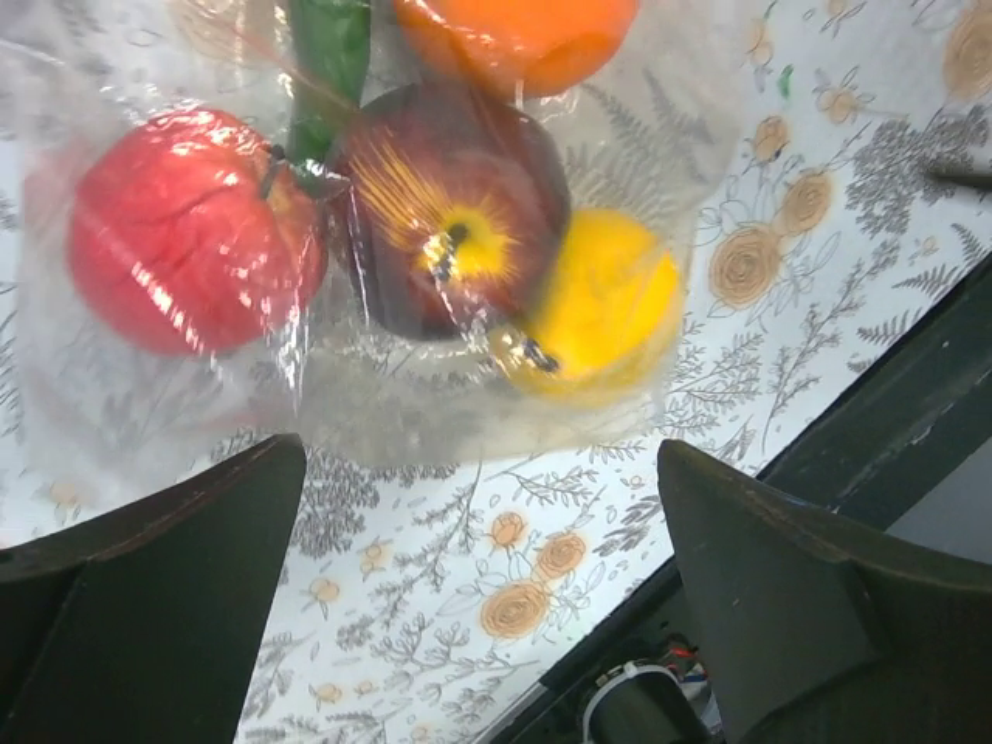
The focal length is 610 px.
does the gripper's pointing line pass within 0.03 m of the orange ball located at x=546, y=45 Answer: no
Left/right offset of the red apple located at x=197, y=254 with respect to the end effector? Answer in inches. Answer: 2.8 in left
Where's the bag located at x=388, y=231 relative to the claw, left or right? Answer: left
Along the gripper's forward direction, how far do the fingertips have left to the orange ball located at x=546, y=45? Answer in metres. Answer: 0.095 m
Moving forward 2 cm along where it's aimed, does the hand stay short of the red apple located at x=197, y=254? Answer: yes
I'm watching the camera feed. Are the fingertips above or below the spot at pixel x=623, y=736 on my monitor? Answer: above
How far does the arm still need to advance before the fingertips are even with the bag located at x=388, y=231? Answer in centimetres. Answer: 5.5 cm
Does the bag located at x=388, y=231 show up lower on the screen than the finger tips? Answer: no
